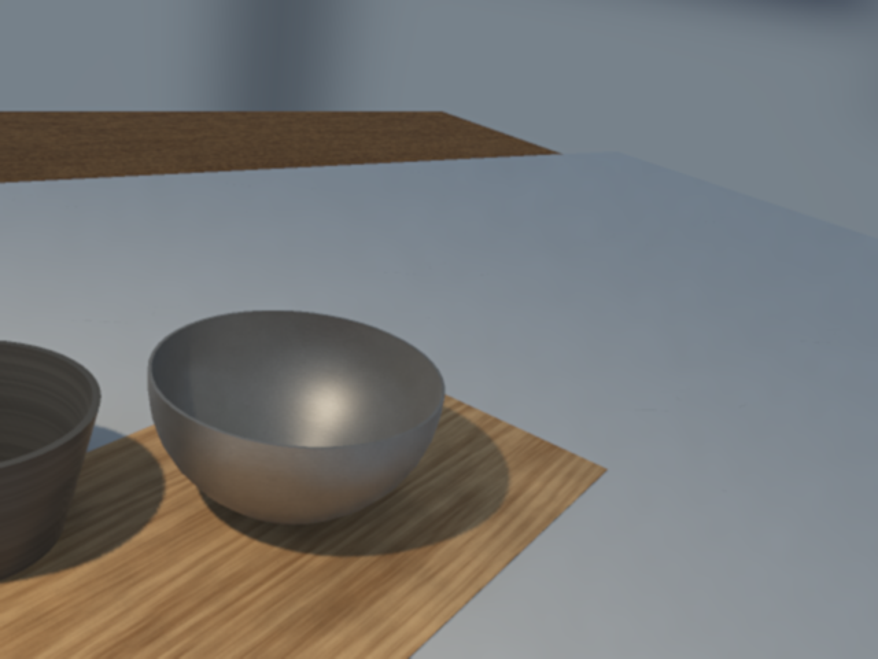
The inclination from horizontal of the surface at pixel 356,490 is 72°.
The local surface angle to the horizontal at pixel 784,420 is 0°.
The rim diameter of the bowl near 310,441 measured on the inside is 5.9 in.
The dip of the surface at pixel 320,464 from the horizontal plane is 87°.
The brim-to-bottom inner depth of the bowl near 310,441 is 2.9 in.
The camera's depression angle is 23°.
